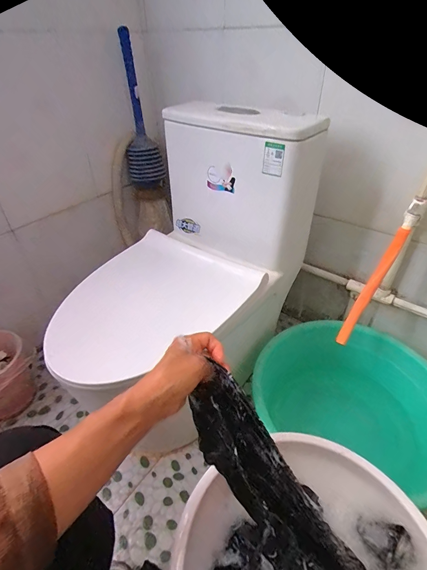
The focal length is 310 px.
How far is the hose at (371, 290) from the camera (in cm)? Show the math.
Endpoints: (405, 228), (337, 343)
Actual size ≈ 32.9 cm
Apparent size = √((405 - 337)² + (343 - 228)²) = 134 px
Distance = focal length · actual size / apparent size = 310 · 32.9 / 134 = 76.1 cm
